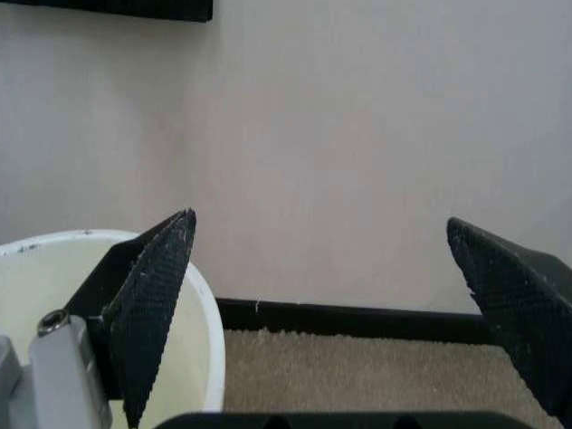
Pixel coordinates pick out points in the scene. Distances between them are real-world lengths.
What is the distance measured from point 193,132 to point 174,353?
24.4cm

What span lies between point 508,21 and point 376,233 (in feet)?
0.889

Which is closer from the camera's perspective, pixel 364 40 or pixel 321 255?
pixel 364 40

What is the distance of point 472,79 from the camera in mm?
397

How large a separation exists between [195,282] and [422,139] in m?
0.357

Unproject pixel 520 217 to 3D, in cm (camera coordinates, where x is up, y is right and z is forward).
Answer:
(-0.4, 37.8, 47.2)

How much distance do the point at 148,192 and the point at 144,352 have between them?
0.427 meters

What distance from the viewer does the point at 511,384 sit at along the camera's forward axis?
1.657 ft

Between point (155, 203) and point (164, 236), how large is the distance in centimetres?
41.4

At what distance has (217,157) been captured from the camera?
1.445ft

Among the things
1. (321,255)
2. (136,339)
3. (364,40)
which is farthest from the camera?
(321,255)

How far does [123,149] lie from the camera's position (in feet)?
1.431

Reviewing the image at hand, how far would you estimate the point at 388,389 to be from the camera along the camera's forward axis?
0.483m

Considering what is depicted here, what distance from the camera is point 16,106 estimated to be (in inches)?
16.23

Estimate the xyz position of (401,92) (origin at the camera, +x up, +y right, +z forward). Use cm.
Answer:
(12.5, 15.9, 40.4)

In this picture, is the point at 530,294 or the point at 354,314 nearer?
the point at 530,294

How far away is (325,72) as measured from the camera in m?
0.396

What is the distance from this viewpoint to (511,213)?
469 millimetres

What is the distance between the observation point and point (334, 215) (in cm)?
47.4

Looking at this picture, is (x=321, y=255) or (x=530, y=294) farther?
(x=321, y=255)

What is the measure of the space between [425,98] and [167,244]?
0.411 meters

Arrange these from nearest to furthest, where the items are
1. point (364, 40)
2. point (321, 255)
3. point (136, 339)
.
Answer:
point (136, 339) < point (364, 40) < point (321, 255)

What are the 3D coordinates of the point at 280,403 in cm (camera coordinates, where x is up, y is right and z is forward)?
(-22.2, -0.9, 45.9)
